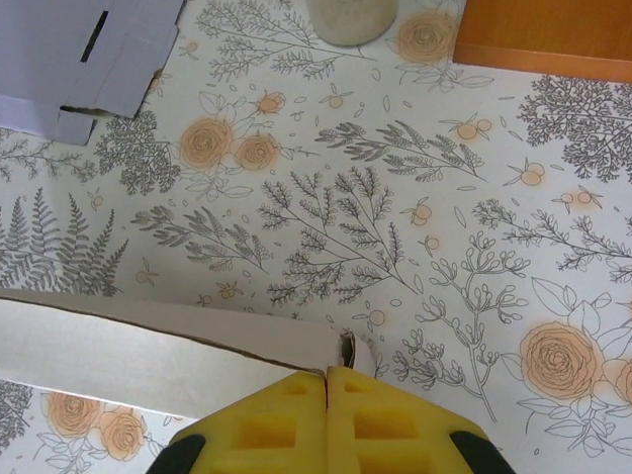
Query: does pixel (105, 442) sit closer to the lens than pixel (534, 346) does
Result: no
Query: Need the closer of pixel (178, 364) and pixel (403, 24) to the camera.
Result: pixel (178, 364)
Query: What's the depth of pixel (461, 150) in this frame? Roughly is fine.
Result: 245 millimetres
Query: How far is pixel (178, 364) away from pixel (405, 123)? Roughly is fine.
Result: 210 millimetres
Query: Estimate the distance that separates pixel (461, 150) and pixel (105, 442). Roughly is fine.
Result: 287 millimetres
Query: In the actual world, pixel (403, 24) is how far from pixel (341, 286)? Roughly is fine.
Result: 191 millimetres
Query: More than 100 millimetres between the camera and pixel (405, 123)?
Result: yes
